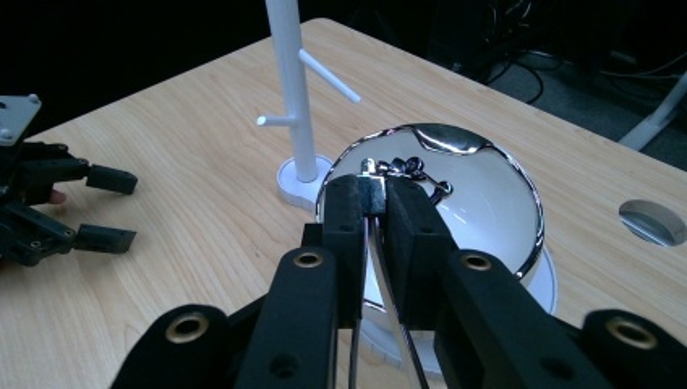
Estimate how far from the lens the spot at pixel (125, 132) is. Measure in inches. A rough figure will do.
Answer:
~17in
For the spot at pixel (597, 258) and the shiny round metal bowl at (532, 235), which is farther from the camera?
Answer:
the spot at pixel (597, 258)
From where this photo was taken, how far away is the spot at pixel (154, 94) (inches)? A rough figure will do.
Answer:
~19in
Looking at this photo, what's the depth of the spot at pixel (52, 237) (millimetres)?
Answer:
~263mm
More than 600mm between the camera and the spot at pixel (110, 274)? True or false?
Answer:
false
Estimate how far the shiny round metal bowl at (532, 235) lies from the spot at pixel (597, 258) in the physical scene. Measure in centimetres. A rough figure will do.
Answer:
~14cm
